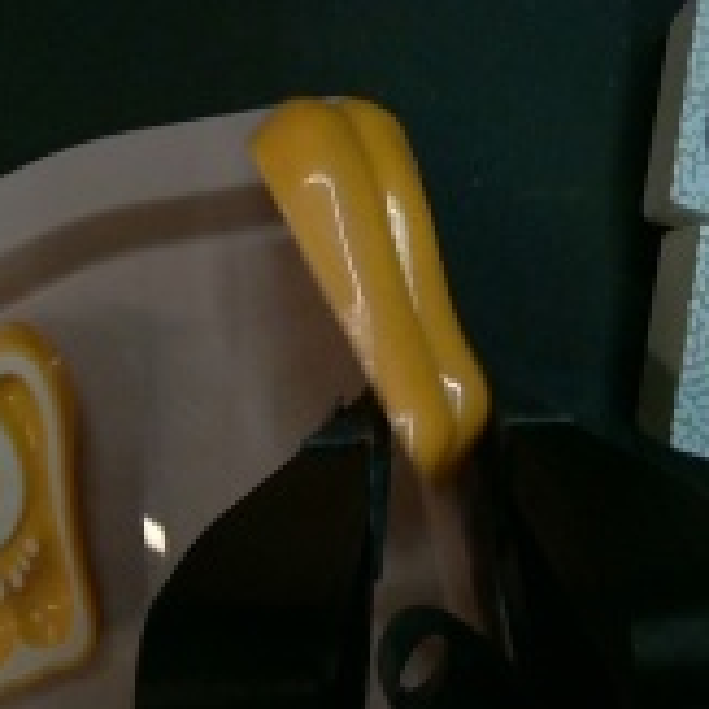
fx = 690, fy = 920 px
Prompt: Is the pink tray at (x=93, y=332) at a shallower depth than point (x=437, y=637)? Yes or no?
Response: no

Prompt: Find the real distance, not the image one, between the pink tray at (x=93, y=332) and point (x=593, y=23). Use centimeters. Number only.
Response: 13.2

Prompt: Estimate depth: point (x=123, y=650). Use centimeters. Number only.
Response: 16.5

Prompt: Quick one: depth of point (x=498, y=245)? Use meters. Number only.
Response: 0.165

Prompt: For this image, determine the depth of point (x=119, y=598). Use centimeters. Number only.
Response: 16.5

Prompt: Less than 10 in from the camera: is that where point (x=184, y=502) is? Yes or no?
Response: yes

